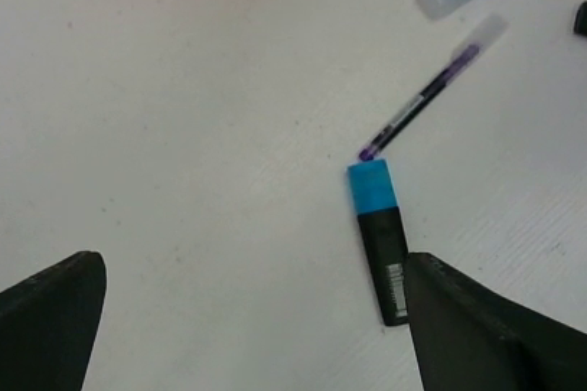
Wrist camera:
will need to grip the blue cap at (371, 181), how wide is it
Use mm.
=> About 25 millimetres.
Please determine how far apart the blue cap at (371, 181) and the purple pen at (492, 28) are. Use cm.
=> About 14.3 centimetres.
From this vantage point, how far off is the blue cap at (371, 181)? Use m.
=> About 0.358 metres.
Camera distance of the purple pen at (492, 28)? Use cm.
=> About 38.9 centimetres.
